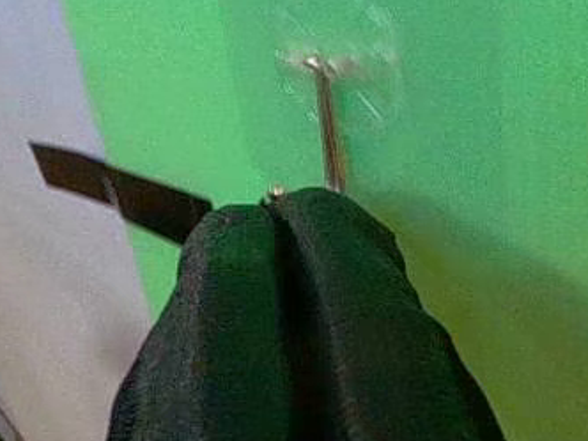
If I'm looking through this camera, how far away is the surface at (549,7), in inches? 3.2 inches
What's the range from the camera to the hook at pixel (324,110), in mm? 117 millimetres
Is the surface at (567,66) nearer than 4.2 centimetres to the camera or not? nope
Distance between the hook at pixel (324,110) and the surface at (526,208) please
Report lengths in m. 0.036 metres
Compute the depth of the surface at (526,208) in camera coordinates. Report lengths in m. 0.097 metres
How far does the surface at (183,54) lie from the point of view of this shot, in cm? 14.2 centimetres
